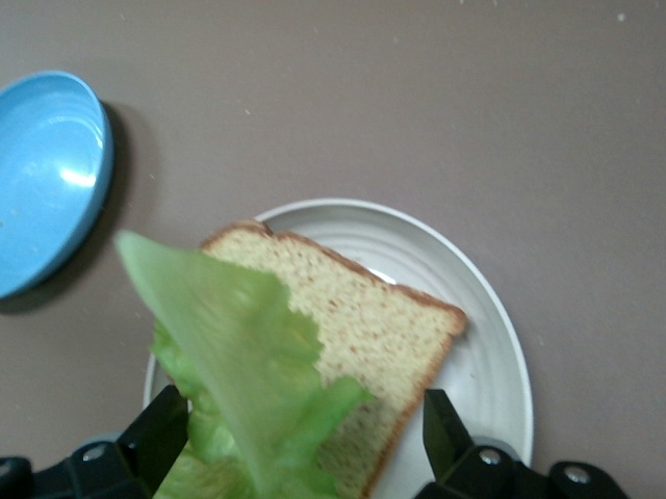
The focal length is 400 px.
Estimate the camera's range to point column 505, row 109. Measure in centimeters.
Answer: 23 cm
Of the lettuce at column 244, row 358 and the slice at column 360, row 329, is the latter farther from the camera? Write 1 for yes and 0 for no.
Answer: 1
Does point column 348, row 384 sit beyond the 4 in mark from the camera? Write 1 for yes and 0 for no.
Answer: 1
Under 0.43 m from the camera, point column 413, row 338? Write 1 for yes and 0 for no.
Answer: 1
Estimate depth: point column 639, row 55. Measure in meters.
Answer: 0.22 m
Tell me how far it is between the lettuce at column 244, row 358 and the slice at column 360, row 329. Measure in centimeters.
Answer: 8 cm
